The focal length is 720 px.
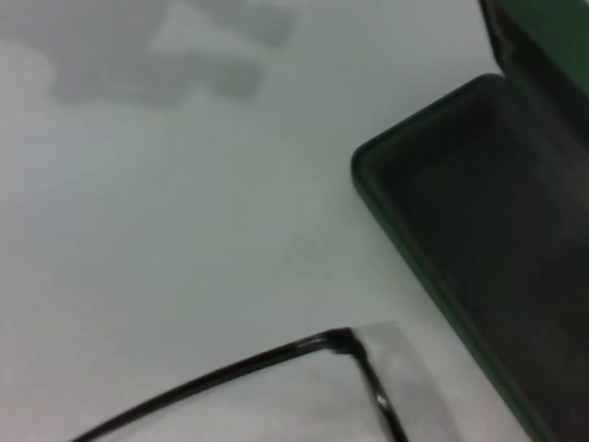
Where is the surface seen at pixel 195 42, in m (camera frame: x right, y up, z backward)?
(-0.037, 0.068, -0.274)

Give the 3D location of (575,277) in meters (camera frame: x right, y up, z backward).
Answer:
(0.082, -0.016, -0.216)

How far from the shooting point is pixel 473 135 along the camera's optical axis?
234 mm

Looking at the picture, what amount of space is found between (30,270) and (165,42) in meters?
0.099

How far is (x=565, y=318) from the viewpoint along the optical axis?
21.2cm

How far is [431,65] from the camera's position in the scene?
0.253 metres

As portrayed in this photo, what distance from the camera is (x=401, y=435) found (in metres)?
0.210

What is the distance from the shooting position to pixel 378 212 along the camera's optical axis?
23.1 centimetres

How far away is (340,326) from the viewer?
0.731 feet

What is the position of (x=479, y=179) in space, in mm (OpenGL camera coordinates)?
(58, 13, -229)

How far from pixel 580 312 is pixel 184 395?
0.389 ft

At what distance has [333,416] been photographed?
0.214 metres

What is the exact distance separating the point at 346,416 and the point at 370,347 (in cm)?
2.1

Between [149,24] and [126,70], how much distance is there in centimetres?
2.1

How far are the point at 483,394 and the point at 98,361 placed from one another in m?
0.117

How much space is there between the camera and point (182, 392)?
0.725ft

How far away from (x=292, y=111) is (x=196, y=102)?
0.036 m

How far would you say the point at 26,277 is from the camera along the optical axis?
0.244 metres
